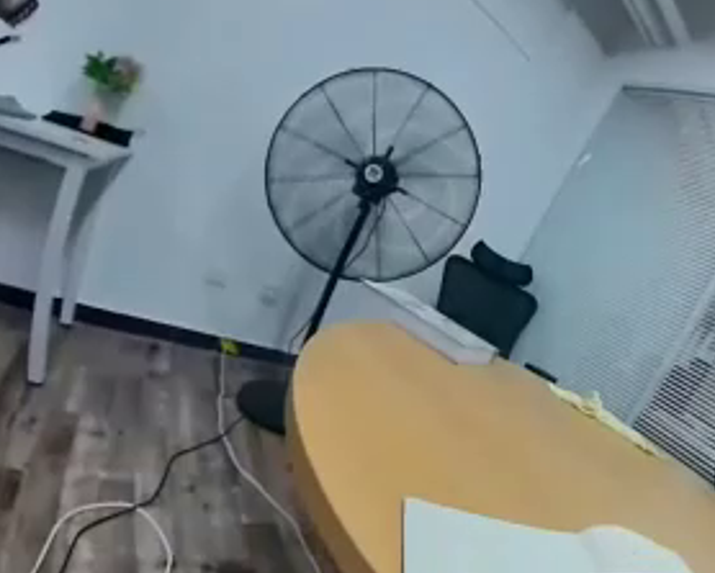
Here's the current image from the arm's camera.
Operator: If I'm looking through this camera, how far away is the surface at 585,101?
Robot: Approximately 209.4 centimetres.
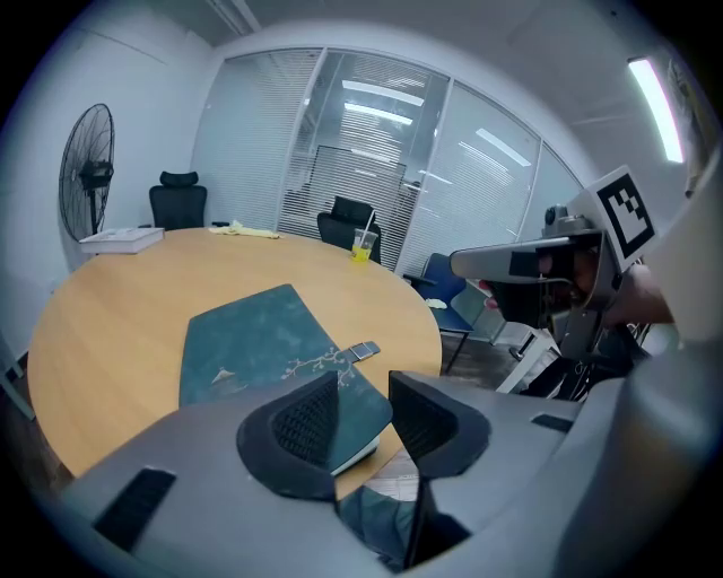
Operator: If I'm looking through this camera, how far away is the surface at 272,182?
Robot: Approximately 112.8 centimetres.
